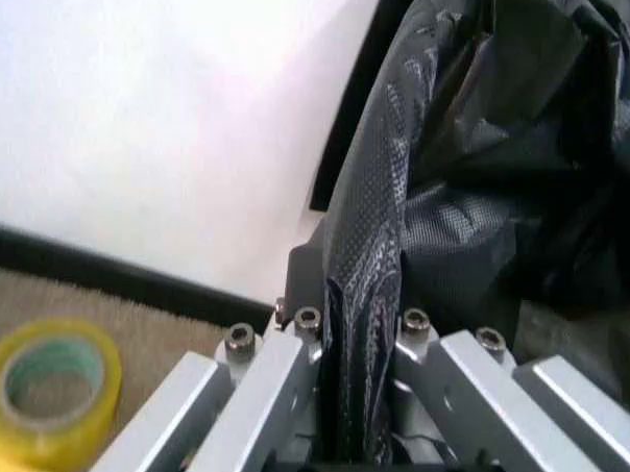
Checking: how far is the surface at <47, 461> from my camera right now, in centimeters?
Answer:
31.6 cm
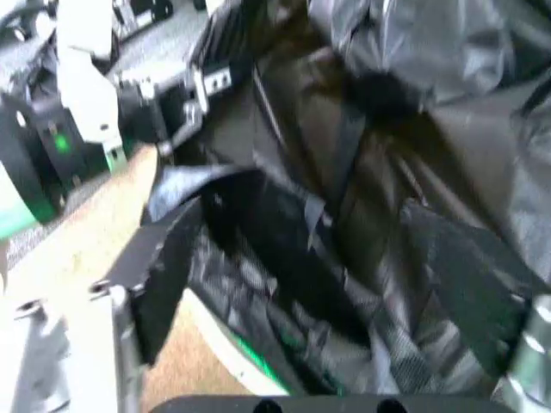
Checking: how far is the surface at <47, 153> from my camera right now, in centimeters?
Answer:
17.2 cm
